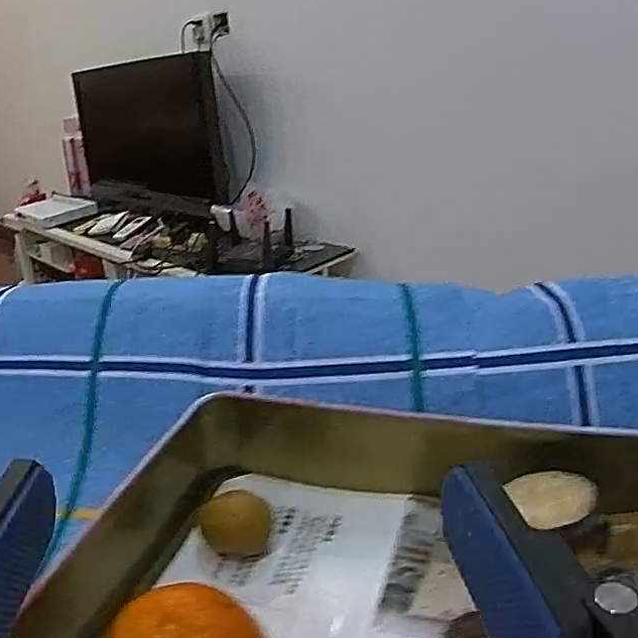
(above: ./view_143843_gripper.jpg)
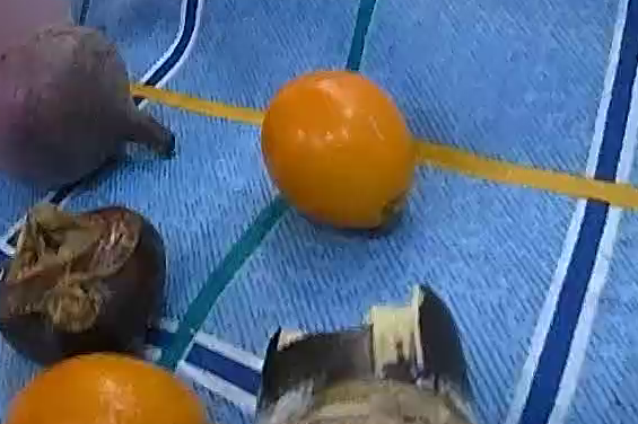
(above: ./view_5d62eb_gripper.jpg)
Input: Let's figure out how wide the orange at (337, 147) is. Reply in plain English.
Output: The real width of the orange at (337, 147) is roughly 1.5 in.
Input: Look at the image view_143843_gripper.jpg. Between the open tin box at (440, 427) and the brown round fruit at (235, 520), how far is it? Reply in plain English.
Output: The brown round fruit at (235, 520) and the open tin box at (440, 427) sit about 3.3 in from each other.
